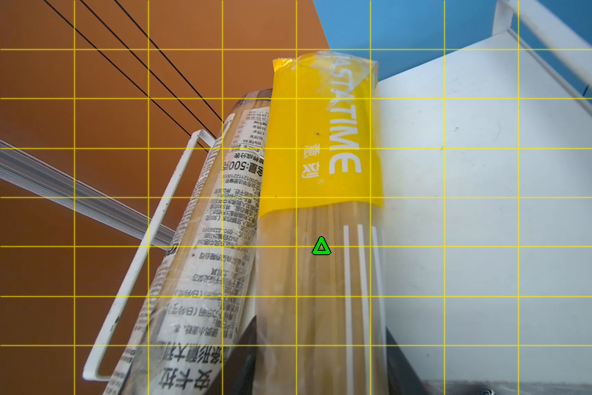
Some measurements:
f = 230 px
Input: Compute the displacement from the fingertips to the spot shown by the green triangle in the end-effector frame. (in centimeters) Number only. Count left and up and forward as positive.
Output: [-0.1, 3.5, 0.5]
